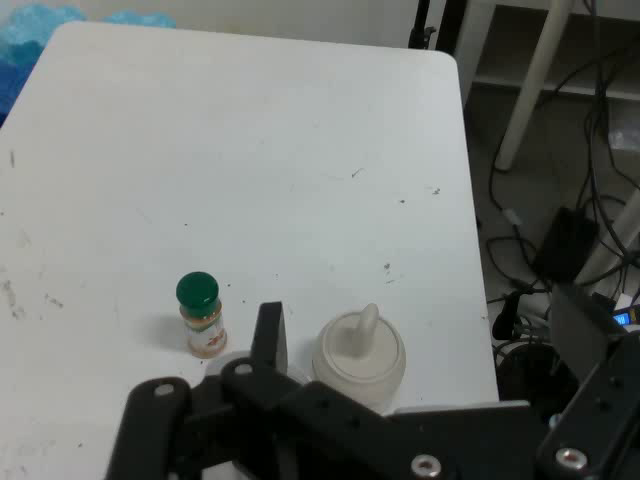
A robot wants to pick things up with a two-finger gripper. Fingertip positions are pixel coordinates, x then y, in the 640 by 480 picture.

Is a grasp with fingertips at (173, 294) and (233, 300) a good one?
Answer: Yes

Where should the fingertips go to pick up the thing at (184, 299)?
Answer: [[168, 313], [232, 299]]

